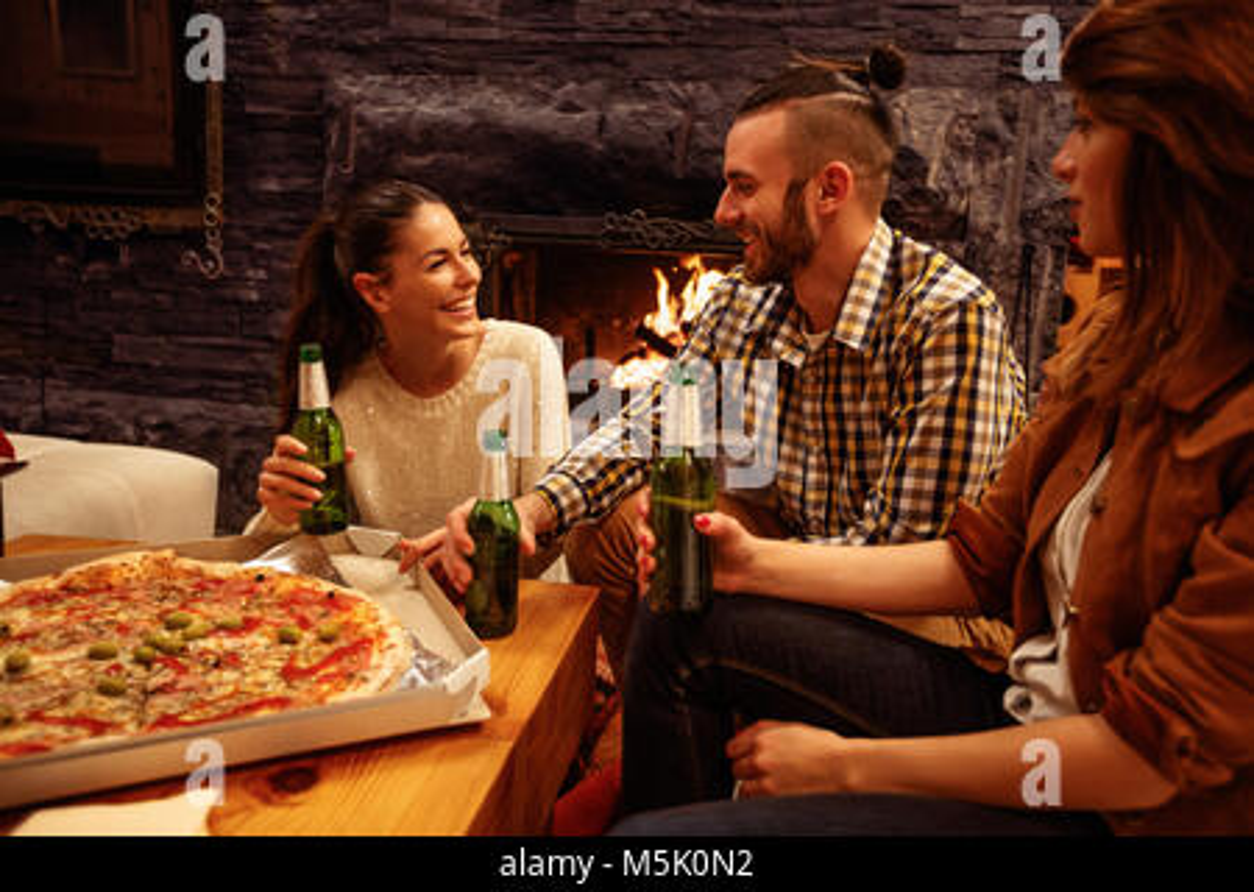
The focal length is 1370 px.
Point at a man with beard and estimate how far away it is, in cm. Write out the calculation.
Pixel: (809, 363)
Opposite edges: (620, 675), (898, 57)
Apparent size = √((898 - 620)² + (675 - 57)²) = 678 px
Actual size ≈ 83.8 cm
Depth = focal length × actual size / apparent size = 1370 × 83.8 / 678 = 169.3 cm
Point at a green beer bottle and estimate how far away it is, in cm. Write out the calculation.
Pixel: (681, 508)
Opposite edges: (678, 611), (684, 369)
Apparent size = √((684 - 678)² + (611 - 369)²) = 242 px
Actual size ≈ 23.8 cm
Depth = focal length × actual size / apparent size = 1370 × 23.8 / 242 = 134.7 cm
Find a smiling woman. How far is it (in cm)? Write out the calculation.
Pixel: (408, 369)
Opposite edges: (380, 182), (433, 553)
Apparent size = √((433 - 380)² + (553 - 182)²) = 375 px
Actual size ≈ 50.5 cm
Depth = focal length × actual size / apparent size = 1370 × 50.5 / 375 = 184.5 cm
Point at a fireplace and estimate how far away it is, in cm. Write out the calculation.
Pixel: (603, 282)
Opposite edges: (486, 274), (706, 288)
Apparent size = √((706 - 486)² + (288 - 274)²) = 220 px
Actual size ≈ 42.1 cm
Depth = focal length × actual size / apparent size = 1370 × 42.1 / 220 = 262.2 cm
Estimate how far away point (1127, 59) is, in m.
1.081
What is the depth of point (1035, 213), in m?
2.325
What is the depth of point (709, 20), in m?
2.381
